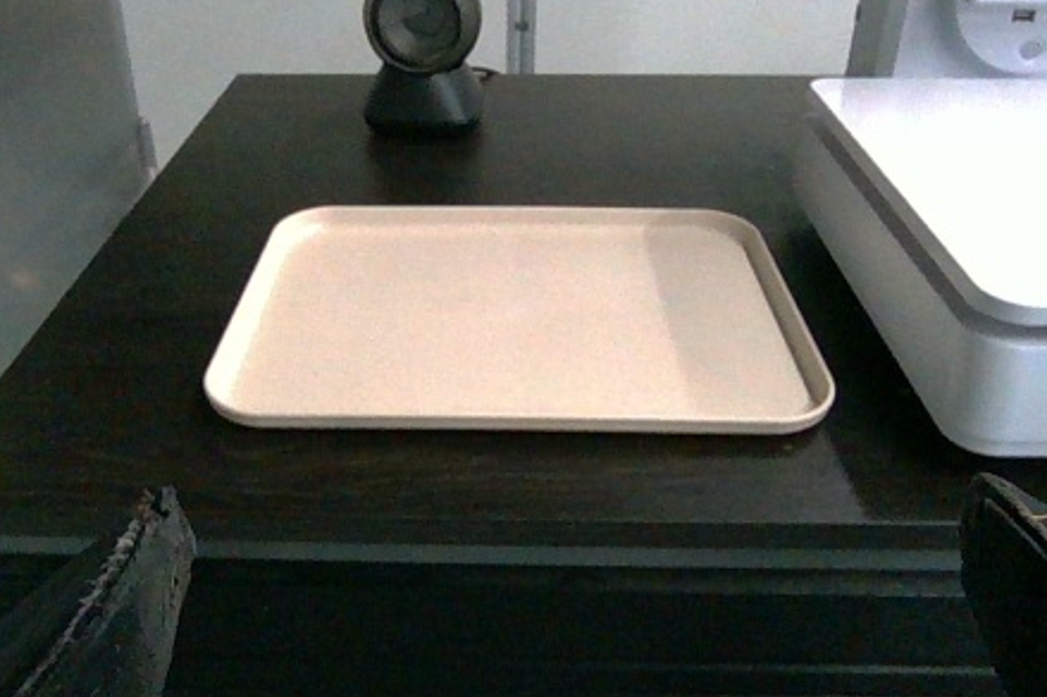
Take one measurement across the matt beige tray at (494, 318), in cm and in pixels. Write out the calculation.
Actual size: about 29.9 cm
Opposite edges: (235, 314), (803, 323)
Size in the image = sqrt((803 - 235)^2 + (323 - 314)^2) = 568 px
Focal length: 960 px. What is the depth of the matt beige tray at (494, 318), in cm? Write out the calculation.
Depth = focal length * actual size / size in the image = 960 * 29.9 / 568 = 50.5 cm
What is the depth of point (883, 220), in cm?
47.5
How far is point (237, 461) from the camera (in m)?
0.430
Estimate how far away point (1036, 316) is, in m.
0.371
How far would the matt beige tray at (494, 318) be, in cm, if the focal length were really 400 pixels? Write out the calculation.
Depth = focal length * actual size / size in the image = 400 * 29.9 / 568 = 21.1 cm
